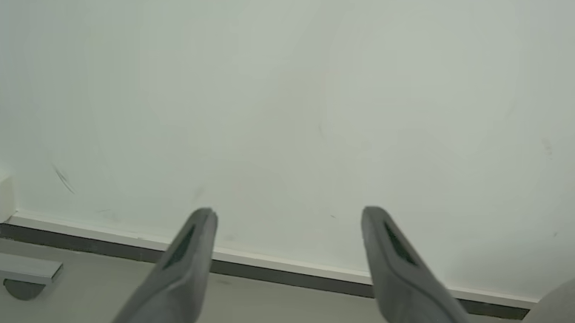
(1) Camera distance of the point at (40, 282)?
A) 0.579 metres
B) 0.351 metres
C) 0.955 metres
Solution: A
(2) Camera distance of the point at (267, 24)?
A) 0.572 metres
B) 1.199 metres
Solution: A
(3) what is distance between the point at (267, 24) and the point at (40, 282)
A) 1.165 metres
B) 0.571 metres
C) 0.280 metres
D) 2.377 metres
Solution: B
(4) If you stretched a string from the point at (231, 74) straight to the point at (288, 94), how long would it be?
A) 0.472 metres
B) 1.033 metres
C) 0.099 metres
D) 0.216 metres
Solution: C
(5) Estimate the distance that separates the point at (252, 86) and the point at (323, 152).
A) 0.173 metres
B) 0.279 metres
C) 0.451 metres
D) 0.107 metres
Solution: A
(6) Need depth of the point at (323, 152) from the camera.
A) 3.151 metres
B) 1.442 metres
C) 0.660 metres
D) 0.302 metres
Solution: C
(7) Please tell me the depth of the point at (262, 103) as seen from the camera.
A) 0.939 metres
B) 0.273 metres
C) 0.622 metres
D) 0.412 metres
Solution: C
